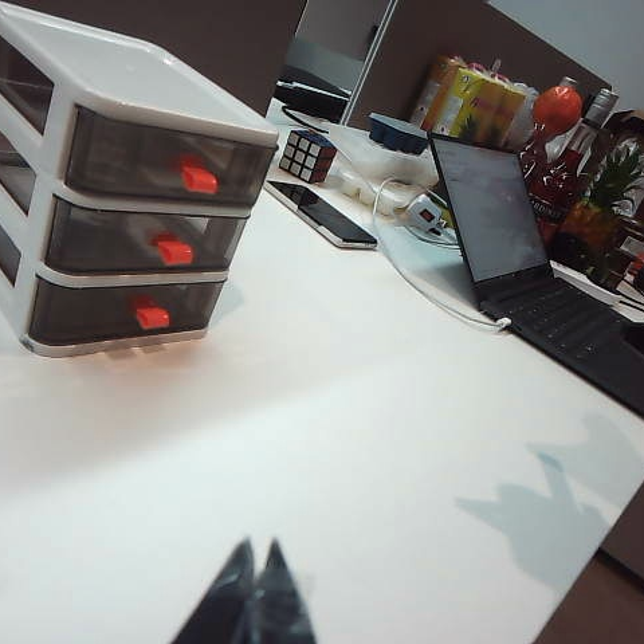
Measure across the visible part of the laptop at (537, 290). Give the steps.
True size ≈ 36.4 cm
Edge pixels: (431, 134), (609, 394)
Apparent size = √((609 − 431)² + (394 − 134)²) = 315 px
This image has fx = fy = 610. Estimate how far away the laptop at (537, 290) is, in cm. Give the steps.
Distance = focal length × true size / apparent size = 610 × 36.4 / 315 = 70.5 cm
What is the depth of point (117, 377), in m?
0.371
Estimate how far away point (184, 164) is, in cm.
34.4
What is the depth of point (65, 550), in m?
0.261
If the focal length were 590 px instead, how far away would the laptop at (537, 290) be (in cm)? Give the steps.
Distance = focal length × true size / apparent size = 590 × 36.4 / 315 = 68.2 cm
